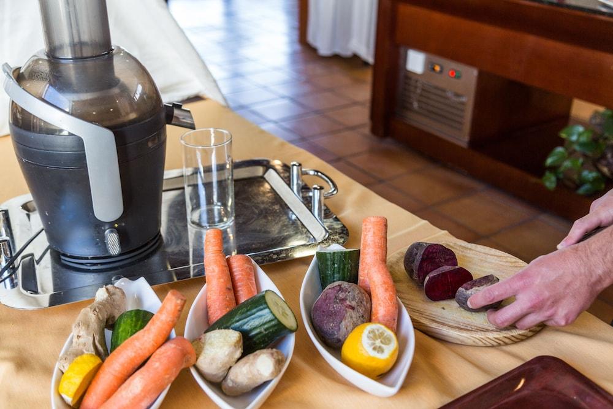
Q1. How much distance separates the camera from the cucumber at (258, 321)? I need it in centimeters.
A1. 110.2 cm

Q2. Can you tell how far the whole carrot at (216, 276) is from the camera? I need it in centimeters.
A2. 120.3 cm

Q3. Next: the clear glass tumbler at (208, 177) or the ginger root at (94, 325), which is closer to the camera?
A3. The ginger root

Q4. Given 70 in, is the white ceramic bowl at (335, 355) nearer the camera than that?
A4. Yes

